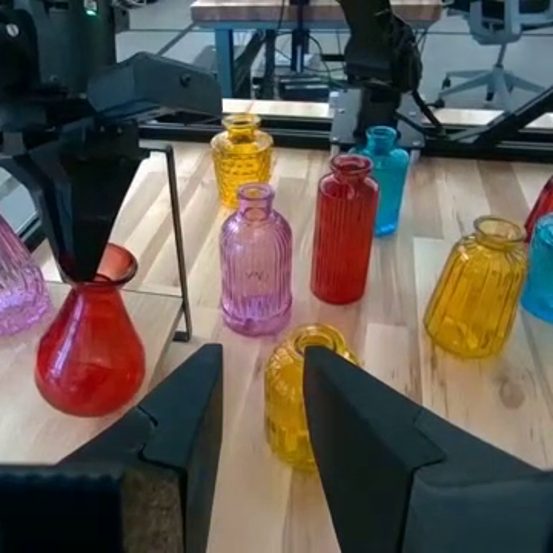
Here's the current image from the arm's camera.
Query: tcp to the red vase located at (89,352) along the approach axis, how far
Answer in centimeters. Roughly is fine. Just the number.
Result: 16
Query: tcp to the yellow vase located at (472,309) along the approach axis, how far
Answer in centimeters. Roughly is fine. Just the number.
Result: 26
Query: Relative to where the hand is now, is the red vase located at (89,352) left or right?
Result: left
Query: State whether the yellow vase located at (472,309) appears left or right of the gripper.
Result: right
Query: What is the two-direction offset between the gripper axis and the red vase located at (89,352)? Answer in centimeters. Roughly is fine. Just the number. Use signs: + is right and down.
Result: (-9, 8)
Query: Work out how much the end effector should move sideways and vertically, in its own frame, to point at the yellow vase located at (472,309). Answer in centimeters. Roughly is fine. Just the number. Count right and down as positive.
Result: (18, 10)
